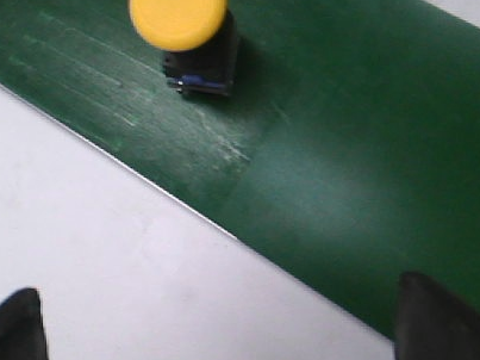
Q: If you sort the green conveyor belt seen at (x=388, y=141) and the yellow button seen at (x=179, y=0) by x ascending, which is at index 0, the yellow button seen at (x=179, y=0) or the green conveyor belt seen at (x=388, y=141)?
Options: the yellow button | the green conveyor belt
A: the yellow button
Q: Which direction, left or right in the image, do you nudge the green conveyor belt seen at (x=388, y=141) to move it farther from the yellow button seen at (x=179, y=0)?
Options: right | left
A: right
Q: Scanning the photo from top to bottom, which of the yellow button seen at (x=179, y=0) or the green conveyor belt seen at (x=388, y=141) would you reach first?
Options: the green conveyor belt | the yellow button
A: the yellow button
Q: If you crop this photo from the top edge downward, is the green conveyor belt seen at (x=388, y=141) the last of the two to be cut away, compared with the yellow button seen at (x=179, y=0)?
Options: yes | no
A: yes
